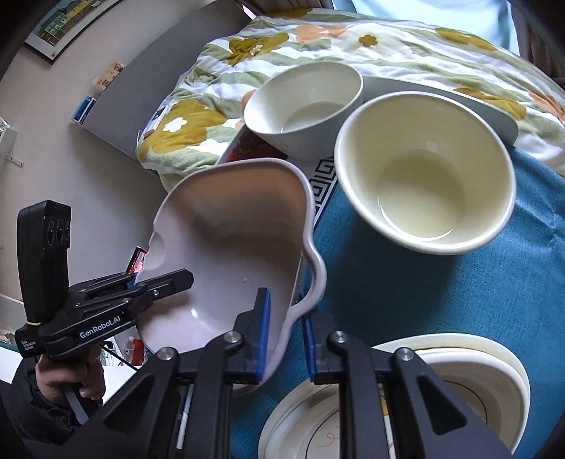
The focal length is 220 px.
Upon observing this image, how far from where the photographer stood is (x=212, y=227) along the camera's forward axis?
161 millimetres

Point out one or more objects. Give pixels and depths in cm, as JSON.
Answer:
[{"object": "white bowl", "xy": [304, 106], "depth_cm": 19.7}, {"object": "cream bowl", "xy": [424, 173], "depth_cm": 12.9}, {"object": "teal cloth", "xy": [388, 282], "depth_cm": 13.2}]

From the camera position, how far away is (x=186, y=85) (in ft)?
2.09

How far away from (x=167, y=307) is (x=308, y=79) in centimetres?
24.2

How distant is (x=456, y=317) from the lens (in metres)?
0.10

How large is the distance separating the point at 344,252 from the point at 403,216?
5.1 cm

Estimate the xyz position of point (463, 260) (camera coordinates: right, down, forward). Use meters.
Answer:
(0.124, 0.014, 0.111)

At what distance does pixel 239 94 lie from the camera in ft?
1.81

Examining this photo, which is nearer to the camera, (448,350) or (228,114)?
(448,350)

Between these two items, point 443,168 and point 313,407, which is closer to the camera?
point 313,407

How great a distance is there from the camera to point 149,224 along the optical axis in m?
0.92

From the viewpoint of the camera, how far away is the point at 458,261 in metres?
0.11

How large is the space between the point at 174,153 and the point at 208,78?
17.29 inches

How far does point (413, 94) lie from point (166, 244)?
0.685ft

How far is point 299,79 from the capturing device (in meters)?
0.17

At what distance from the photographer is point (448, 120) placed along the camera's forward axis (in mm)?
95

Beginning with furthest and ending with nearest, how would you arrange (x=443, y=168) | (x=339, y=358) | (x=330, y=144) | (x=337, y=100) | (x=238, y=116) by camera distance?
1. (x=238, y=116)
2. (x=337, y=100)
3. (x=330, y=144)
4. (x=443, y=168)
5. (x=339, y=358)

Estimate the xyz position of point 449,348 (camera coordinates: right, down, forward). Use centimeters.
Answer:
(8.4, 5.5, 7.5)
